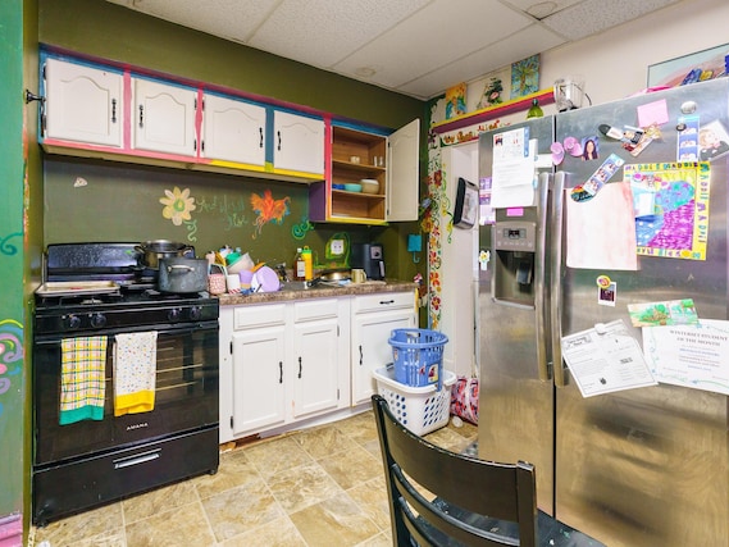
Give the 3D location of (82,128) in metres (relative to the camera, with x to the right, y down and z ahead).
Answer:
(-1.51, -0.77, 2.14)

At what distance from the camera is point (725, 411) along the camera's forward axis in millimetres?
1163

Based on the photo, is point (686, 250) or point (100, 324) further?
point (100, 324)

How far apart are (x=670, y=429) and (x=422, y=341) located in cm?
180

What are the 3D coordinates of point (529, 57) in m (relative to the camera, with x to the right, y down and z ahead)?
(1.12, -1.47, 2.79)

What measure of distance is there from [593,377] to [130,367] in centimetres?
199

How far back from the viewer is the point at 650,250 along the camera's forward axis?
1.28 meters

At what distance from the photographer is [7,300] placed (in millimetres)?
1423

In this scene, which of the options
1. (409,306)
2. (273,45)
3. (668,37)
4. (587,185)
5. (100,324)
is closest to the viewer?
(587,185)

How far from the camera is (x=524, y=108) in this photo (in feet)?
9.11

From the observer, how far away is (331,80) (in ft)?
10.0

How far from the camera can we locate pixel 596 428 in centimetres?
141

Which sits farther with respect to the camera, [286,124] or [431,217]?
[431,217]

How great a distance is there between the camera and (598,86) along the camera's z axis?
250cm

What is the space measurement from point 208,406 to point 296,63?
7.71 ft

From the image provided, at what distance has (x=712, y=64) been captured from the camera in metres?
1.53

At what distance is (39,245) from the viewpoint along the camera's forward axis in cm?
208

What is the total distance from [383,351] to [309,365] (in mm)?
625

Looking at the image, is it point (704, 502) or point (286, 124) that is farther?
point (286, 124)

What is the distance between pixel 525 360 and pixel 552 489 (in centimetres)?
49

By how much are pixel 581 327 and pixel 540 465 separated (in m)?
0.58

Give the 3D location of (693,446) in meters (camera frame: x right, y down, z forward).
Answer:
(0.97, 0.51, 1.22)

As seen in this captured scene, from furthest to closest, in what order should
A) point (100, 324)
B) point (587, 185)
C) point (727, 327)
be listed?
point (100, 324), point (587, 185), point (727, 327)
